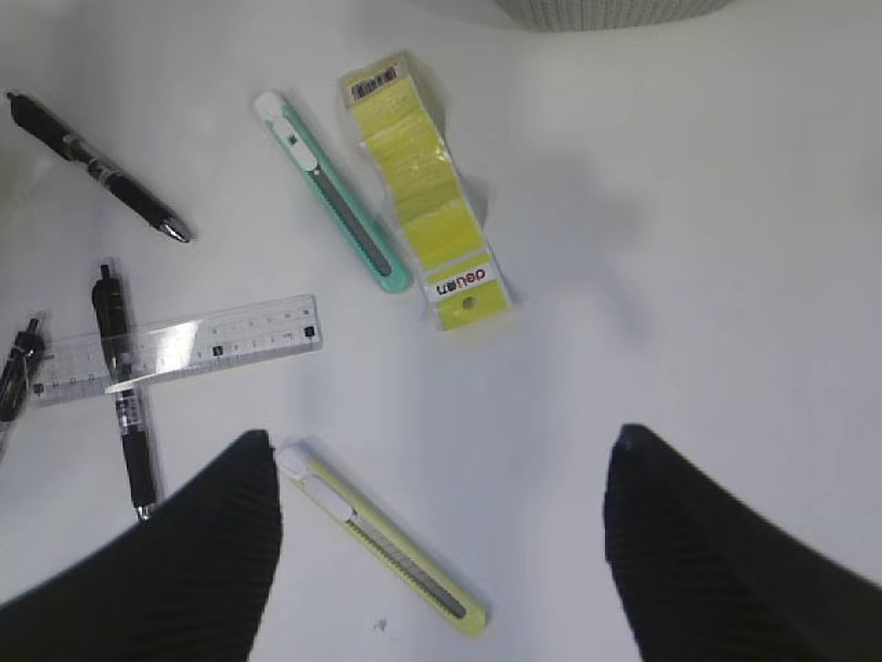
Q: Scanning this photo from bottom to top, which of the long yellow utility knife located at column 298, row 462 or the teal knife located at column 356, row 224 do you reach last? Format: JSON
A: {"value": "the teal knife"}
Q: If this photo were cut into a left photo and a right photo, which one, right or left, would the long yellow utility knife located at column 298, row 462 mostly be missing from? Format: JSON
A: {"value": "right"}
